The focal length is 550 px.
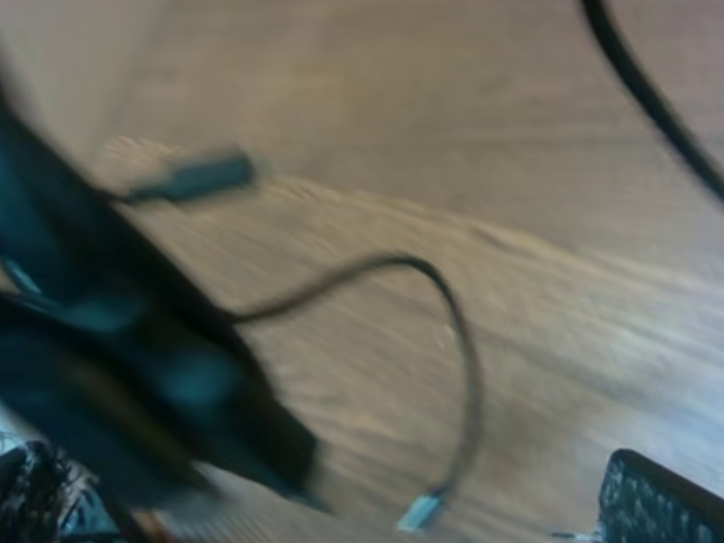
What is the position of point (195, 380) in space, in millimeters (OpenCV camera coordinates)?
(-42, 28, 137)

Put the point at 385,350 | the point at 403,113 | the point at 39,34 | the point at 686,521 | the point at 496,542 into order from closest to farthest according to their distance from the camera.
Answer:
the point at 686,521 → the point at 496,542 → the point at 385,350 → the point at 403,113 → the point at 39,34

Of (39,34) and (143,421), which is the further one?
(39,34)

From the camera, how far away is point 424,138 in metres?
0.472

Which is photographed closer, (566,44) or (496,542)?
(496,542)

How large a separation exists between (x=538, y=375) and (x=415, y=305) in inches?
4.19

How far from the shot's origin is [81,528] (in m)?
0.487

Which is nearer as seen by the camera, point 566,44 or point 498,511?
point 498,511

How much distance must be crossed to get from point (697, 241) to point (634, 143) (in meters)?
0.080

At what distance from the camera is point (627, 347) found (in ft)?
1.064

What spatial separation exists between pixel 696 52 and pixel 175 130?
0.601 metres

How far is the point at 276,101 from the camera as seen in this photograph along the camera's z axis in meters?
0.618

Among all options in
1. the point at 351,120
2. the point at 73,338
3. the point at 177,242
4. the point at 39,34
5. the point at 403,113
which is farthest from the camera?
the point at 39,34

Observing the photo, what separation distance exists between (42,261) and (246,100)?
1.905 feet

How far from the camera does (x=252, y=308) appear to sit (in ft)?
1.698

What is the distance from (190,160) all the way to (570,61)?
457 millimetres

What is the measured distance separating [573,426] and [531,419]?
25mm

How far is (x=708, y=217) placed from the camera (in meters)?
0.325

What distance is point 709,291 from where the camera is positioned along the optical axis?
1.021 feet

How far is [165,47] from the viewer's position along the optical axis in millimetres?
846

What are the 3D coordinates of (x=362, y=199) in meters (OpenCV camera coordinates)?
(0.000, -0.064, 0.487)

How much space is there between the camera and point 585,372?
0.332 m

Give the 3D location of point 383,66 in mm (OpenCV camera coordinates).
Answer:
(21, -200, 534)
